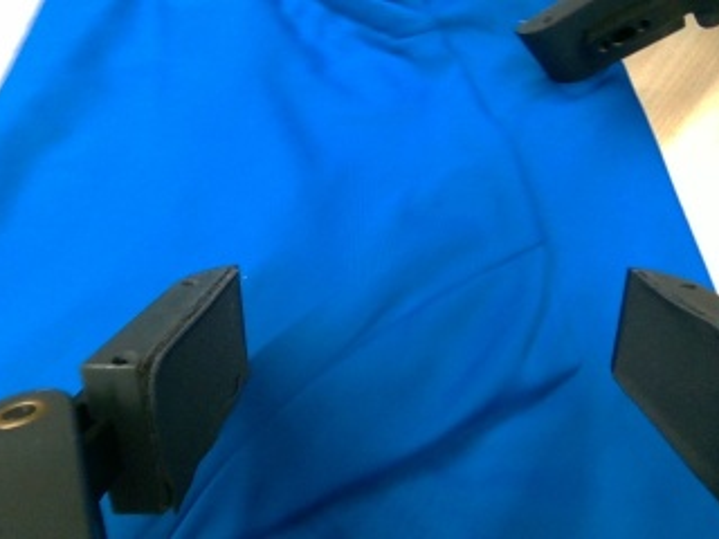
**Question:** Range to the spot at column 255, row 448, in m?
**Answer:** 0.113

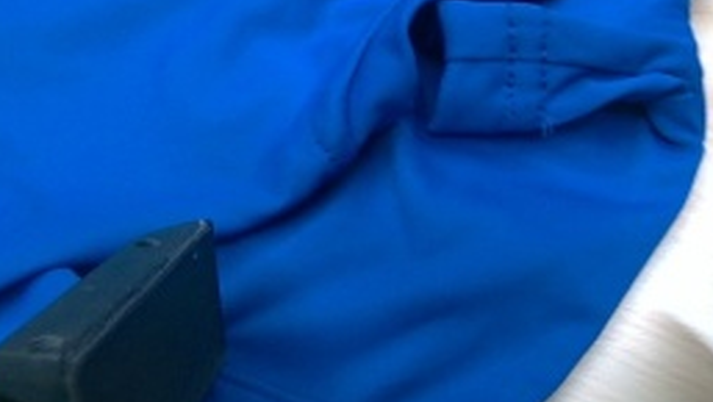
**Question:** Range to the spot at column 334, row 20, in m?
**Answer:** 0.126

